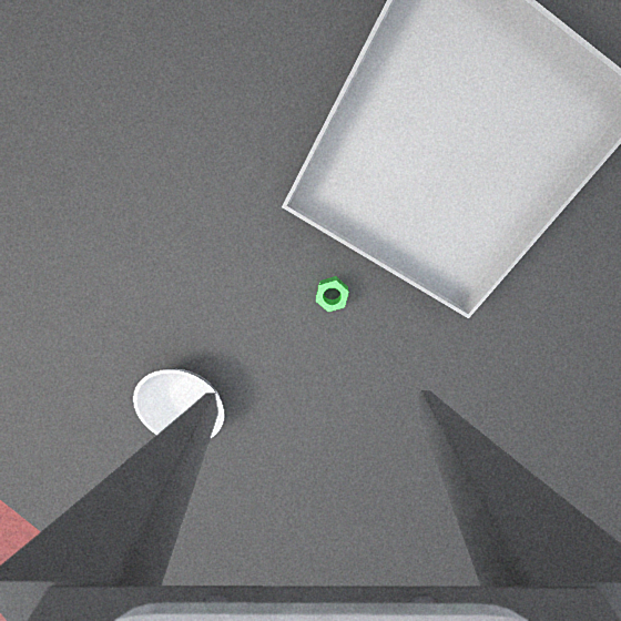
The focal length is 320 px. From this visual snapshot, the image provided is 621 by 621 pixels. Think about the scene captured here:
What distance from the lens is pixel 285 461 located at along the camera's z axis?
378 millimetres

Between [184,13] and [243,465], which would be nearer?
[184,13]

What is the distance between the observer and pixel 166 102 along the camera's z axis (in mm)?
242

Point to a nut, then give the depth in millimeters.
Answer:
(336,302), 286 millimeters

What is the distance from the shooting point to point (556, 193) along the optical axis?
0.800 feet

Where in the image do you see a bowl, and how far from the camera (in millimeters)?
(171, 397), 347 millimeters

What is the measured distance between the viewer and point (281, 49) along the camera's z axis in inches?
8.85

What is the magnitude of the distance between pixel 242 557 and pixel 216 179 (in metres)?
0.496

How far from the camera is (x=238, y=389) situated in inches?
13.46

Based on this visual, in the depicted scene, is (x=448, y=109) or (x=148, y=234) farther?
(x=148, y=234)

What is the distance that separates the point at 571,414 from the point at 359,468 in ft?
0.743

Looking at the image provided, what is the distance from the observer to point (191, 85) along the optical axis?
9.33 inches

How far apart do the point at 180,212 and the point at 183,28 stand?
12.5 centimetres

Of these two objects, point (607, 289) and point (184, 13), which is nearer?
point (184, 13)

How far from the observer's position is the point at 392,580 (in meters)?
0.453

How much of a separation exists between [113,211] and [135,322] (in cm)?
10.5

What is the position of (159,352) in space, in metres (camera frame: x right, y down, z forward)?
(-0.155, 0.043, 0.330)

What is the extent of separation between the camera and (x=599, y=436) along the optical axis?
1.095 feet

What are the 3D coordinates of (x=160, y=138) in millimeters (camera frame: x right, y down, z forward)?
(-118, -135, 252)

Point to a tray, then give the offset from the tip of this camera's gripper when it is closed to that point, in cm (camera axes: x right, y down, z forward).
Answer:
(459,141), offset (10.7, -15.9, 11.4)
